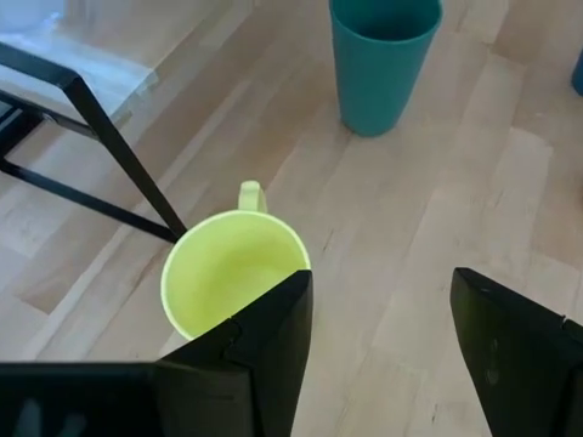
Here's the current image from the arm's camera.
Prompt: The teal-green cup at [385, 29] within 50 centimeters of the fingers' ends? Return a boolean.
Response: true

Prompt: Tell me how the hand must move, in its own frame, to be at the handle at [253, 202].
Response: 6.8 centimeters left, then 2.2 centimeters down, then 15.7 centimeters forward

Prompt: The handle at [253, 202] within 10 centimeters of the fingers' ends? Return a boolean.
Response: false

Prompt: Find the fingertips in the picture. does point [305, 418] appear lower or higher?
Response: lower

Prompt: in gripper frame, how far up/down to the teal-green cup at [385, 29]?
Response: 9.8 centimeters up

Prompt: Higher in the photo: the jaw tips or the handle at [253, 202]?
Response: the handle at [253, 202]

